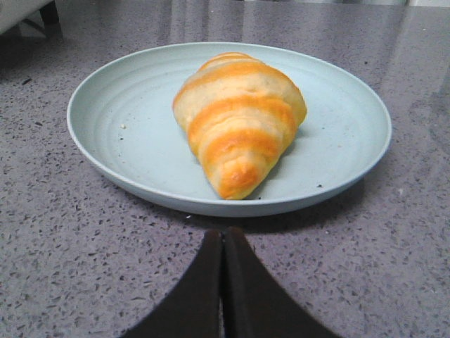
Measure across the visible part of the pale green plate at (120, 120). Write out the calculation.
True span ≈ 17.9 cm
Edge pixels: (69, 129), (391, 129)
Span in the image = 391 - 69 = 322 px
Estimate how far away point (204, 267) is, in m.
0.09
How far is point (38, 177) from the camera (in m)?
0.20
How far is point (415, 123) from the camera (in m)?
0.26
